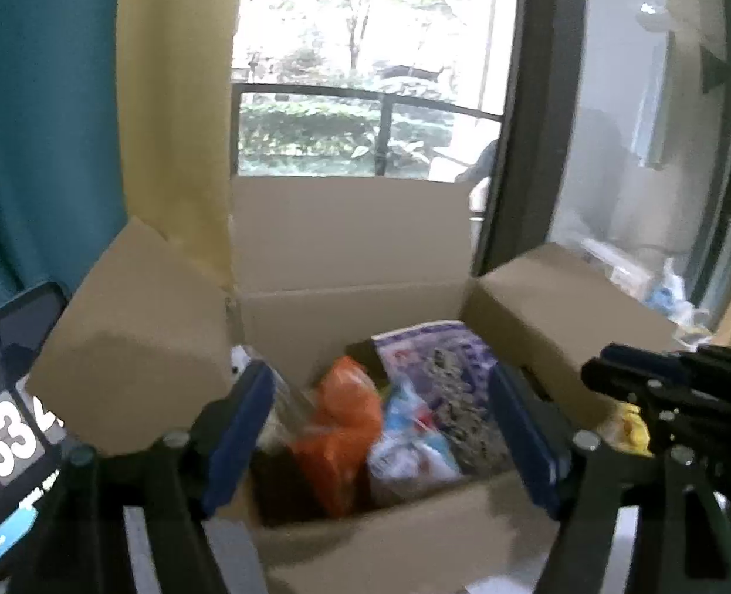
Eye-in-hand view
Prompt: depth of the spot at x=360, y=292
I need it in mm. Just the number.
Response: 368

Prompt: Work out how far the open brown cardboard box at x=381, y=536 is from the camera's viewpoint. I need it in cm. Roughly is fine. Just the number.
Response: 15

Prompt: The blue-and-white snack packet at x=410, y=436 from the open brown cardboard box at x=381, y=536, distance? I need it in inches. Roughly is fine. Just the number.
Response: 4

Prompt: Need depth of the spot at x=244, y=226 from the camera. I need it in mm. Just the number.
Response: 320

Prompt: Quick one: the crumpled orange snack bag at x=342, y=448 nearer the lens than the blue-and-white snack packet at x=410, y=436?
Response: yep

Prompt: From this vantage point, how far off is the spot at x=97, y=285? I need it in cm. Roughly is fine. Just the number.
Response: 16

